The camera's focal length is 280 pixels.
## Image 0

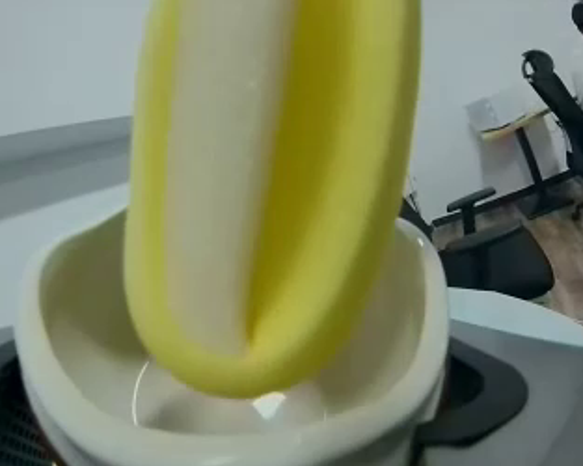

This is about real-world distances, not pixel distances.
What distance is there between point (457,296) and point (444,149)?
around 262.7 cm
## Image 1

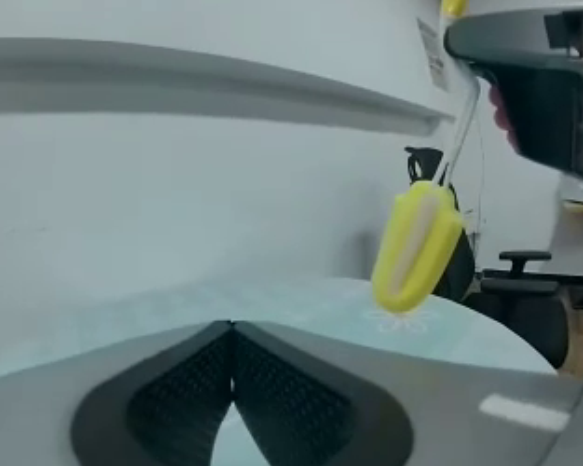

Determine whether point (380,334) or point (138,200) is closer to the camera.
point (380,334)
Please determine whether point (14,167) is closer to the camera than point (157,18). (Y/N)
Y
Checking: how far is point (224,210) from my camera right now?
around 102.9 cm
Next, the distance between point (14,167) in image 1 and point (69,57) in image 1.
around 37.5 cm
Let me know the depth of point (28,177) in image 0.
around 59.6 cm
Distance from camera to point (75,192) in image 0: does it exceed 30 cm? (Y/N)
Y
